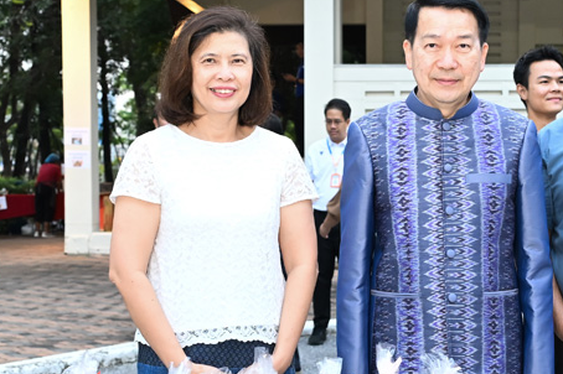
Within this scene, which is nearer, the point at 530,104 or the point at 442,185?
the point at 442,185

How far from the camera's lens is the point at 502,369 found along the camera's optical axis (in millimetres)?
2864

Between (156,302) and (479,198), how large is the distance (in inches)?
36.0

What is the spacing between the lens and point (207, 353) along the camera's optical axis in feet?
9.30

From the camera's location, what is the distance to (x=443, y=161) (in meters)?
2.92

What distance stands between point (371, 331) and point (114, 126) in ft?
145

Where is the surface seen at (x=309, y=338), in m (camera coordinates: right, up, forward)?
(0.25, -1.36, 9.37)

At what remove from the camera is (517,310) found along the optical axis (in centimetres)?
291

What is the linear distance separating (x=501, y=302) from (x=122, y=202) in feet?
3.47

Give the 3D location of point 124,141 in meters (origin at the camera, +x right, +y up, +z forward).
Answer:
(-6.57, 1.87, 46.09)

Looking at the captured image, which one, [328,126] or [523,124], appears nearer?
[523,124]

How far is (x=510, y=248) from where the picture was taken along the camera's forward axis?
2.92 meters

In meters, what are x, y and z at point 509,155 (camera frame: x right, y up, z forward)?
(0.64, 0.09, 2.92)

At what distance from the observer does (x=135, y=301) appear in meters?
2.76

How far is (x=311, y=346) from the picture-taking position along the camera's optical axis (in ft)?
29.9

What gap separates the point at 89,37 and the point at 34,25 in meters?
13.8

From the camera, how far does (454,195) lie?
289 cm

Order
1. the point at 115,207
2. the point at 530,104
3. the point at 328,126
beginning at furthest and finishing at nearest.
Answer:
the point at 328,126 → the point at 530,104 → the point at 115,207

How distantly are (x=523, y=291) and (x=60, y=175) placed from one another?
857 inches

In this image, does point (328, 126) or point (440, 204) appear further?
point (328, 126)

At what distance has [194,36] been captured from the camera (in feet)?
9.42

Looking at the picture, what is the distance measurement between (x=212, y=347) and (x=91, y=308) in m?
8.80

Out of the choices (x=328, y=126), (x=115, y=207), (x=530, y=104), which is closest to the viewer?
(x=115, y=207)
